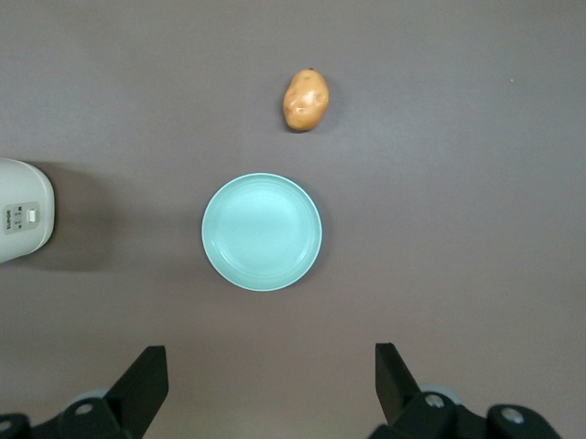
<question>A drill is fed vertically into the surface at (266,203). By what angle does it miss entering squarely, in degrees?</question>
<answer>2</answer>
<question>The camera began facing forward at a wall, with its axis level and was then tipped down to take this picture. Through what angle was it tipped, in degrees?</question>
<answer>82</answer>
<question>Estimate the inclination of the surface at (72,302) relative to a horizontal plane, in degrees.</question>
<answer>0</answer>
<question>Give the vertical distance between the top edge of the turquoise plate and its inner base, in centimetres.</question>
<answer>1.4</answer>
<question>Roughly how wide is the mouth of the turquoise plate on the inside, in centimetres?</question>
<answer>18.5</answer>
